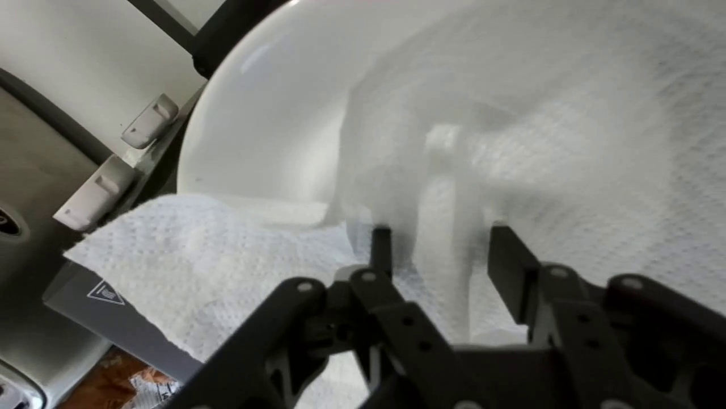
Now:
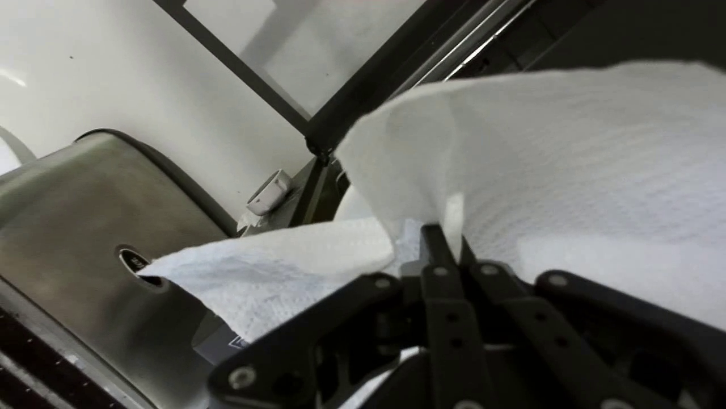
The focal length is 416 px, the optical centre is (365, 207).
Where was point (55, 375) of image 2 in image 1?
out of view
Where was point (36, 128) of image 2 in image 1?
out of view
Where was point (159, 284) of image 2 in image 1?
[15, 232]
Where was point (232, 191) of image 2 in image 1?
[112, 123]
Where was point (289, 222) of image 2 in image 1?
[164, 153]
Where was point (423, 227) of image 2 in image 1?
moved
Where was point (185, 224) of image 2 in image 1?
[50, 161]
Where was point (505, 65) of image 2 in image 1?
out of view
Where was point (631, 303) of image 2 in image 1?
on the gripper
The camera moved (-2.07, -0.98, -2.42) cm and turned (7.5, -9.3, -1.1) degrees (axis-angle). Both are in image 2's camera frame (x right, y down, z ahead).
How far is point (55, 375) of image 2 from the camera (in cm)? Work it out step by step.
In image 1: out of view, so can't triangulate
Depth by eye ≈ 30.1 cm
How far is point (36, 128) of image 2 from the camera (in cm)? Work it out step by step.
In image 1: out of view, so can't triangulate
Depth by eye ≈ 41.8 cm
